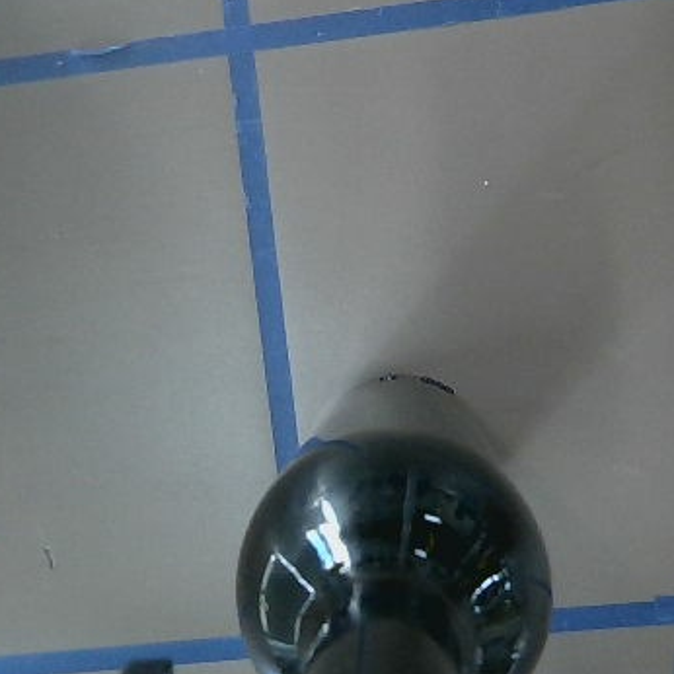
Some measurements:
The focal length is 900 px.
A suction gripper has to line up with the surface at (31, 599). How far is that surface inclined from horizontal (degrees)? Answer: 0°
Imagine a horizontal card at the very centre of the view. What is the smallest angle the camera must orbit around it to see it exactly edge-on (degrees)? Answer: 82°
